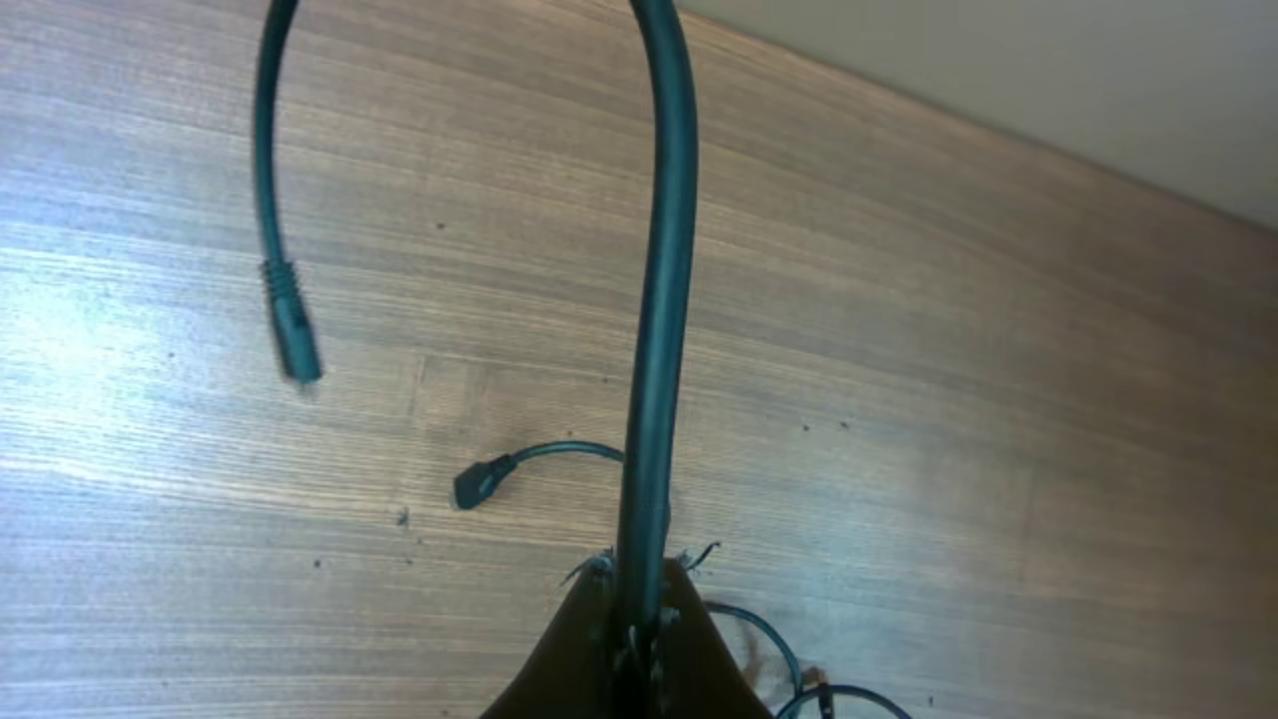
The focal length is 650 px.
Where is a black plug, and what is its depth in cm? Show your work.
Location: (476, 482)
Opposite edges: (453, 499), (513, 460)
Size in the image = sqrt((513 - 453)^2 + (499 - 460)^2) = 72 px
Physical size: about 4.1 cm
Depth = focal length * physical size / size in the image = 650 * 4.1 / 72 = 37.0 cm
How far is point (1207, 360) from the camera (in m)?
0.609
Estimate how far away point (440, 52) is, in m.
0.412
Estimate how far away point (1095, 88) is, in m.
0.498
